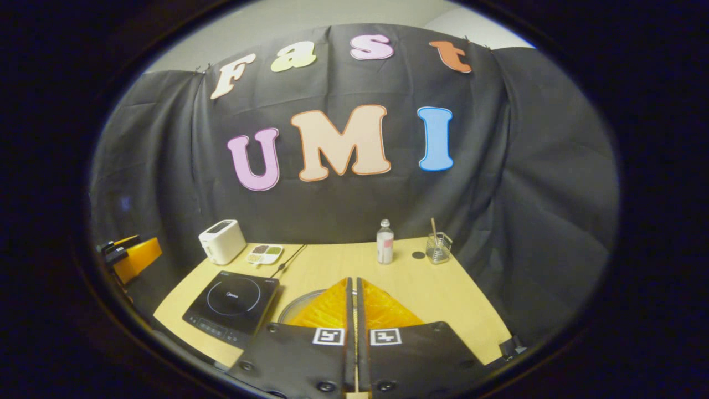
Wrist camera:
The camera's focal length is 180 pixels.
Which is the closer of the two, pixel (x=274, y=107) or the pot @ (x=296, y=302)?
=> The pot @ (x=296, y=302).
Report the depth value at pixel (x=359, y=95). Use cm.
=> 56.6cm.
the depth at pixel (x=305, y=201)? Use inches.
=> 28.7in.
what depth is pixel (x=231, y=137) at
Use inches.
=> 24.5in.
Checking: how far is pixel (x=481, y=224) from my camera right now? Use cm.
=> 75.9cm.
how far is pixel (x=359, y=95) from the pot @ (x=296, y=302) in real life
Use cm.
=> 81.3cm.
